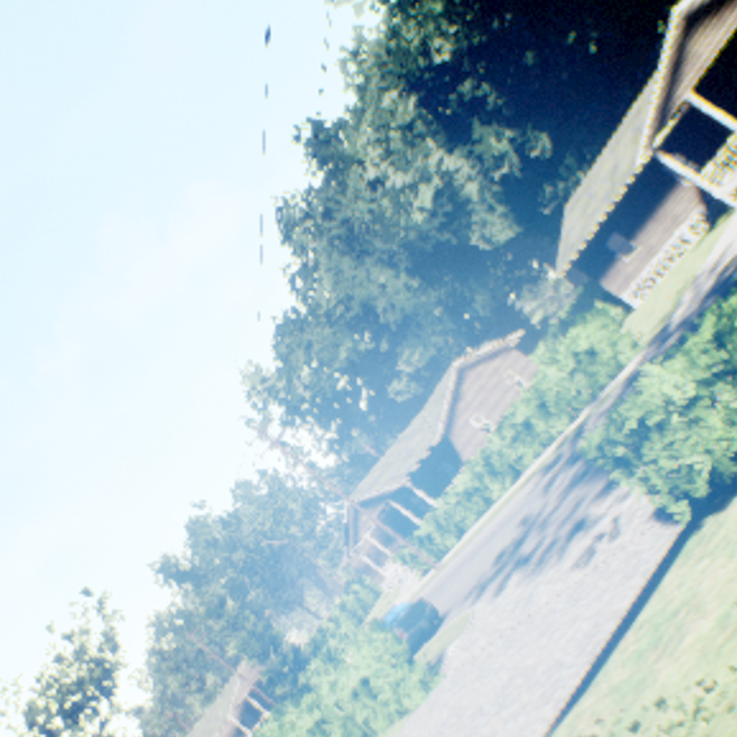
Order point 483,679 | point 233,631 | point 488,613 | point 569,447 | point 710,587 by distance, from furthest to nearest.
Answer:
point 233,631, point 569,447, point 488,613, point 483,679, point 710,587

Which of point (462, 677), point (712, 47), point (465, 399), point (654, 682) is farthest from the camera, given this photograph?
point (465, 399)

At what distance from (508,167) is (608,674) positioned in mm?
55929

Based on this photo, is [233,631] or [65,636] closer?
[65,636]

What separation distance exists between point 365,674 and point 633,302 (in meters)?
34.2

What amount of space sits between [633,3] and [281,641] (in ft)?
162

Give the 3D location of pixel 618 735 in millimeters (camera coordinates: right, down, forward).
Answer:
(2368, 3529, 7591)

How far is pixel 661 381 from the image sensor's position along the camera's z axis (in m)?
10.9

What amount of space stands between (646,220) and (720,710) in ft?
136

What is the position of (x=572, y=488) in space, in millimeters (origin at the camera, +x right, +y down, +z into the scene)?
(5498, 3453, 22804)

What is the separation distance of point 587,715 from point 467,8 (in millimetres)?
54199

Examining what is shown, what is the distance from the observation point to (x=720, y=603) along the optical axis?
857cm

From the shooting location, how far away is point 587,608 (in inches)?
488

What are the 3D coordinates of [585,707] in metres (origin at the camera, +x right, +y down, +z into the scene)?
(2.46, 3.92, 9.13)

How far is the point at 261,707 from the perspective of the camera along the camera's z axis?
7034 centimetres

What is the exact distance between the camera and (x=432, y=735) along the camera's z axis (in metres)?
14.6

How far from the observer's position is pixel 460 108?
60.6 metres

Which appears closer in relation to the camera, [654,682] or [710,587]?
[654,682]

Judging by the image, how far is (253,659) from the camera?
59850 millimetres

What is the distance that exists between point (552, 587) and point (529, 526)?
343 inches

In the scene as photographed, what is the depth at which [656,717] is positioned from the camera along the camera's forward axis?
732cm

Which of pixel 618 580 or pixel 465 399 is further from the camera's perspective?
pixel 465 399

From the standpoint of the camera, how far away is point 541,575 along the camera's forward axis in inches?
698
